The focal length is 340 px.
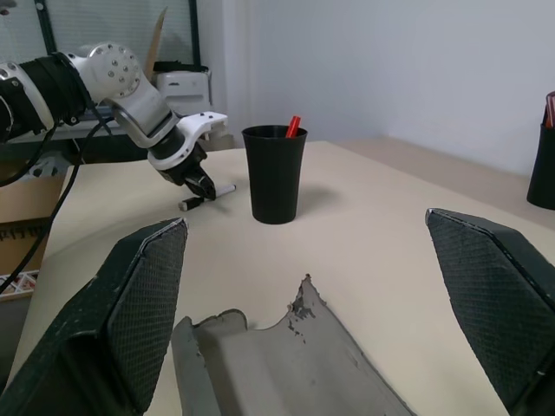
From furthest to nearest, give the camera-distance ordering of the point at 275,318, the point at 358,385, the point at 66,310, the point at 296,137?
1. the point at 296,137
2. the point at 275,318
3. the point at 358,385
4. the point at 66,310

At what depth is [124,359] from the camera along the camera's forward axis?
61mm

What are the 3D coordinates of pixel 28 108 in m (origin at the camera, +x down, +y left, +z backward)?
(-0.091, 0.227, -0.313)

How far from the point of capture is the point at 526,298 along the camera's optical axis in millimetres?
62

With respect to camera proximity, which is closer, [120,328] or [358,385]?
[120,328]

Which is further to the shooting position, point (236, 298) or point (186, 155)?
point (186, 155)

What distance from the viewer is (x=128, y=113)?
1.271ft

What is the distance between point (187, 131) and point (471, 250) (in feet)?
1.360

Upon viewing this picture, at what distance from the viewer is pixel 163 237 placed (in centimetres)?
8.1

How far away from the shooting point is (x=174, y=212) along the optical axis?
0.478m

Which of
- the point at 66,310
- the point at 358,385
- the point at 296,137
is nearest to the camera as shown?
the point at 66,310

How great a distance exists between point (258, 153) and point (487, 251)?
13.72 inches

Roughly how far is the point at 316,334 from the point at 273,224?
21.0cm

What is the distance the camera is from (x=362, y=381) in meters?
0.223

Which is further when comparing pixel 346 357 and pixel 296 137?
pixel 296 137

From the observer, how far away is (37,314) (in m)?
0.297

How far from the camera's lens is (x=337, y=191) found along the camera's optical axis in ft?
1.836

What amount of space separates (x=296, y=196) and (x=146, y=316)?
1.315ft

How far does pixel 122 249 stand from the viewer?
0.073 metres

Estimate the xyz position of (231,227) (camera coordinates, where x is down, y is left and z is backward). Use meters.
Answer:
(0.026, 0.055, -0.441)

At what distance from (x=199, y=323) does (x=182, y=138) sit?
262 millimetres

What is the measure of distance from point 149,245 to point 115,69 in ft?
1.177

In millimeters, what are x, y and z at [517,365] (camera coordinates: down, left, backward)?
(30, -46, -65)
